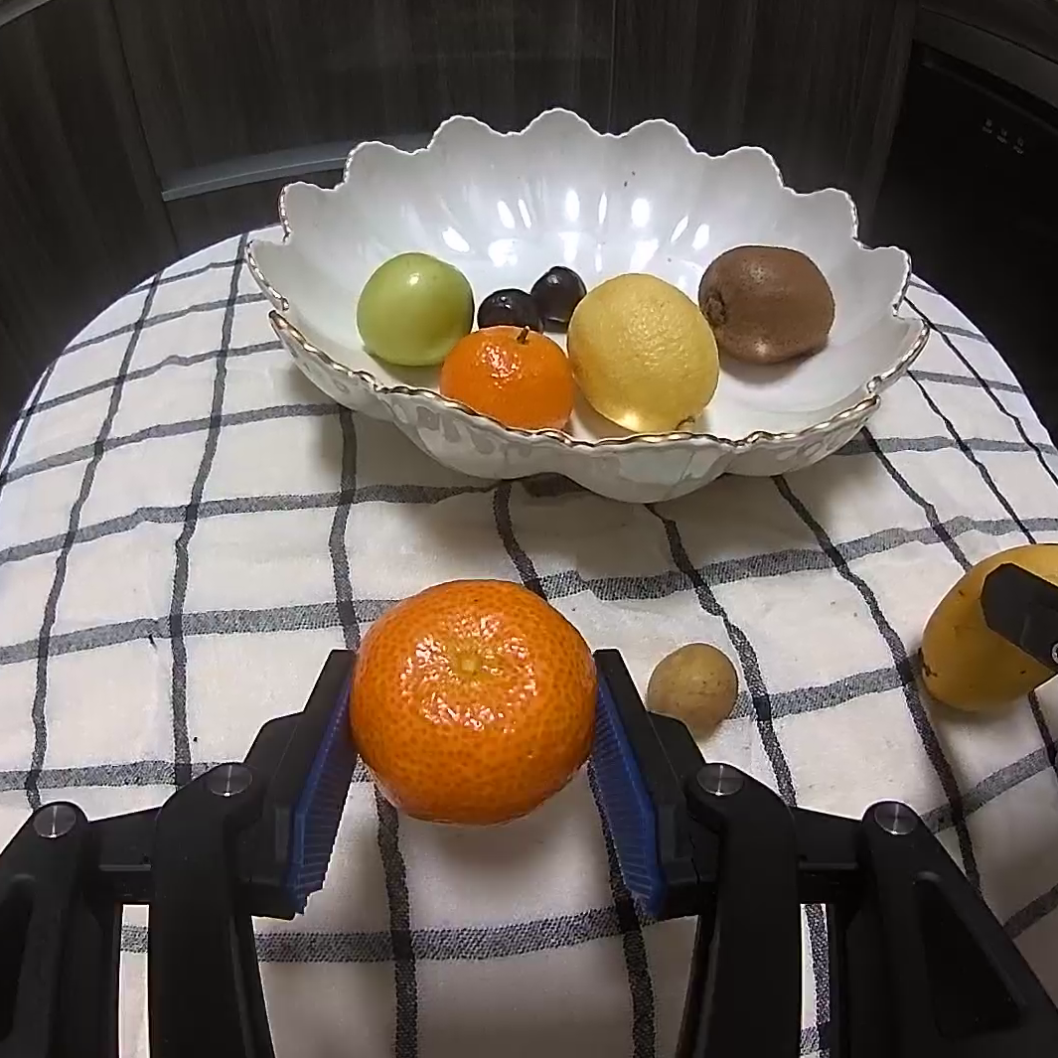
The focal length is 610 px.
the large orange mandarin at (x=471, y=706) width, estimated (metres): 0.041
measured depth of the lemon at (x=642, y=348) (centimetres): 19.6
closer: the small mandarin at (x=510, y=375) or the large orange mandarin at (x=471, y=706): large orange mandarin
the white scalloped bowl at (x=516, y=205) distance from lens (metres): 0.327
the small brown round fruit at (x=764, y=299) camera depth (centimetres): 22.1
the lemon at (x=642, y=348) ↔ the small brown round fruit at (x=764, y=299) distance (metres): 0.075
